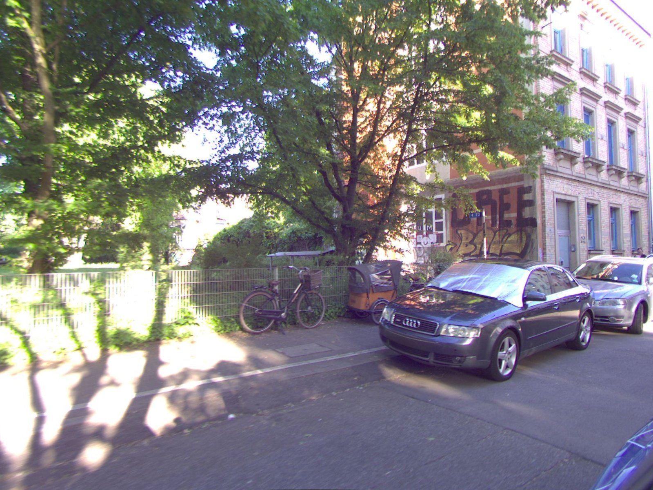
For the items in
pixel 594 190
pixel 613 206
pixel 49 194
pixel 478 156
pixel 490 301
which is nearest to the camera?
pixel 490 301

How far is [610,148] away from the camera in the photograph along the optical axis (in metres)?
17.2

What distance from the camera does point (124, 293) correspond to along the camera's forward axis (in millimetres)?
7084

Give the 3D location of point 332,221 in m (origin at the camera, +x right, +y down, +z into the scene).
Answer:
(0.15, -0.64, 11.59)

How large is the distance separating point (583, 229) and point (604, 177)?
2.85 m

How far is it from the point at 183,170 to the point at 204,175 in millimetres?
865

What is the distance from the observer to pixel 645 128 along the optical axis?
1993 centimetres

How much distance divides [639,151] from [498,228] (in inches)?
402

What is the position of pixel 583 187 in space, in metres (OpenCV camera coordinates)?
(9.71, -2.09, 15.59)

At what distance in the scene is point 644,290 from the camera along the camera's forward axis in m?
8.14

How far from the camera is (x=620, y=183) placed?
1760cm

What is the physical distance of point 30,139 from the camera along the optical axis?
727 centimetres

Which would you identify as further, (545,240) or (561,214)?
(561,214)

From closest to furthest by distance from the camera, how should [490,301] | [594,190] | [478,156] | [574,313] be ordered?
[490,301], [574,313], [478,156], [594,190]

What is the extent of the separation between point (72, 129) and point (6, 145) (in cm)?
131

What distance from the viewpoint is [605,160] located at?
16.4m

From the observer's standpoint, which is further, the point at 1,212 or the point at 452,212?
the point at 452,212

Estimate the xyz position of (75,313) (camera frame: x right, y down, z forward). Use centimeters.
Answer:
(-371, 98, 589)

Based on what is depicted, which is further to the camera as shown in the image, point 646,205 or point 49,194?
point 646,205

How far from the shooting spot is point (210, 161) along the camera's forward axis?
938 centimetres

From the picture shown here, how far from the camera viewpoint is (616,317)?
25.9ft

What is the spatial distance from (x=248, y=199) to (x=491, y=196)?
8.96m

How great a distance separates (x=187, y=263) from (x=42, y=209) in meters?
2.75
